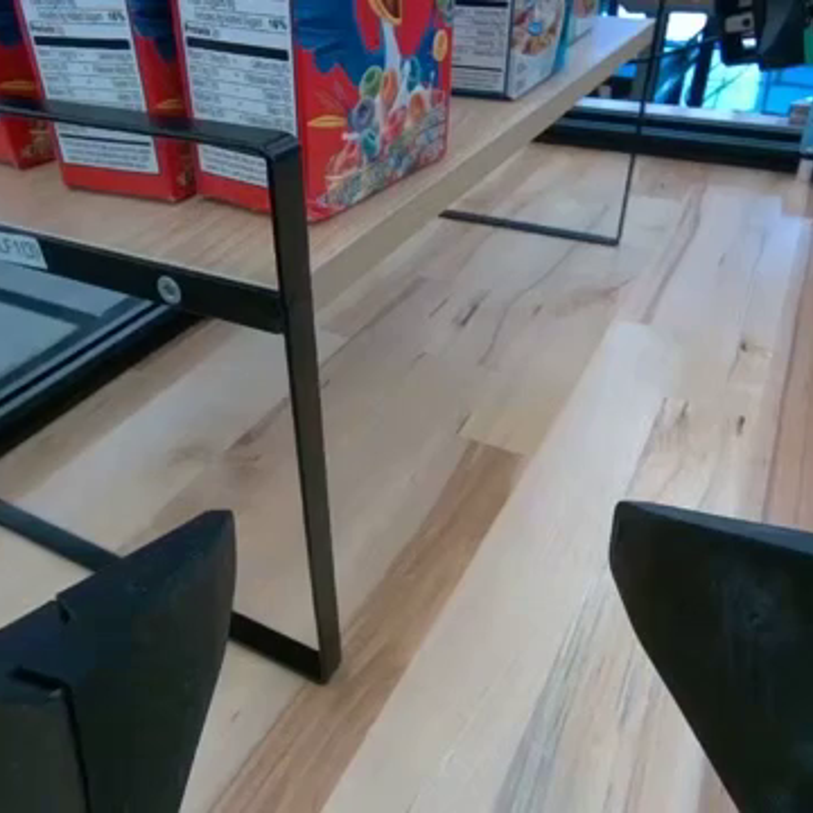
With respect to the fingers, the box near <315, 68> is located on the left.
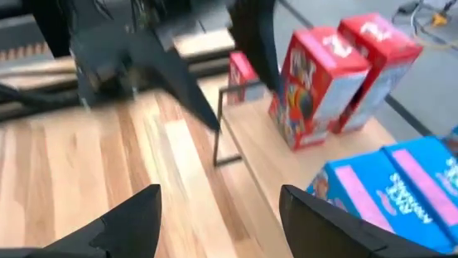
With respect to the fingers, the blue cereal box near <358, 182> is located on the right.
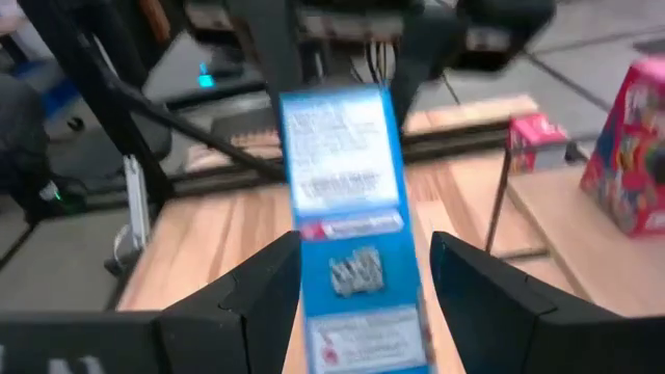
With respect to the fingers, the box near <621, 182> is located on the right.
